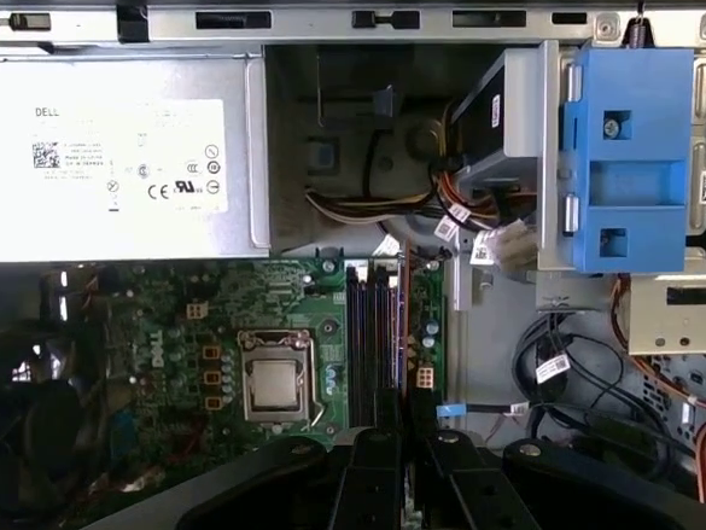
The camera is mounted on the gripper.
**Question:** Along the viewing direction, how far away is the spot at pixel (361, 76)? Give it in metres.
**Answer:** 0.184 m.

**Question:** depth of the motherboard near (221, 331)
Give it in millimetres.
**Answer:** 337 mm.

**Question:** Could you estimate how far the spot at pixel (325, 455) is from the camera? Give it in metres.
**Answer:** 0.108 m.

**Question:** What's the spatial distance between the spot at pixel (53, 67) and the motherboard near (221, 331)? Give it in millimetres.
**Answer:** 196 mm.

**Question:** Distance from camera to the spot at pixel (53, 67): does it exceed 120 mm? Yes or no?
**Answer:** Yes.

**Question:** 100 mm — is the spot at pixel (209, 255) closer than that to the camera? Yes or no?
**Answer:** No.

